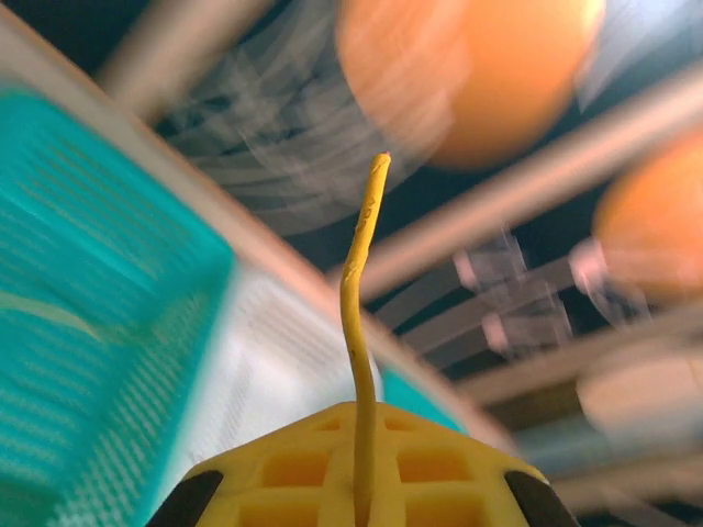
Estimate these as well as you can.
Input: Which is farther from the spot the photo was taken from, the spot at pixel column 114, row 235 or the spot at pixel column 274, row 451?
Output: That would be the spot at pixel column 114, row 235.
Input: From the camera's point of view, is the spot at pixel column 209, row 345 more than 70 cm away?
Output: no
Input: The spot at pixel column 681, row 464 is how far from the camera?
Output: 74.9 cm, roughly.
Input: Depth to the spot at pixel column 428, row 439, please.
Output: I'd estimate 7.4 cm.
Input: What distance is the spot at pixel column 122, row 144 from the camera at?
Output: The spot at pixel column 122, row 144 sits about 47.2 cm away.
